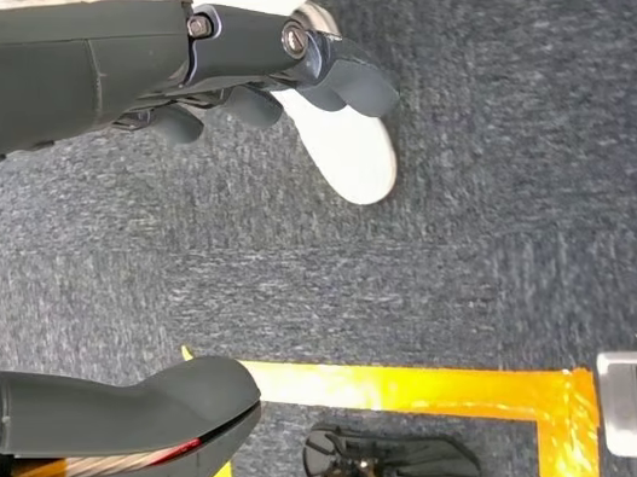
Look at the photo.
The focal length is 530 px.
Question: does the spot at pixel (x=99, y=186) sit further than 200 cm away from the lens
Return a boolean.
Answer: False

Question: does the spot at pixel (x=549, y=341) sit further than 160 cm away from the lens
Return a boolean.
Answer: False

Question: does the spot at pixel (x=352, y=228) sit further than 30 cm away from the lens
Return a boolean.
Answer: True

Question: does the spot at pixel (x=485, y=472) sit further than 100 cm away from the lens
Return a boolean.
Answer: False

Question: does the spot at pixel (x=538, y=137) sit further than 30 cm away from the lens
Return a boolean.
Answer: True

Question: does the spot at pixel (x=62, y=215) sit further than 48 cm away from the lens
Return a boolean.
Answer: True

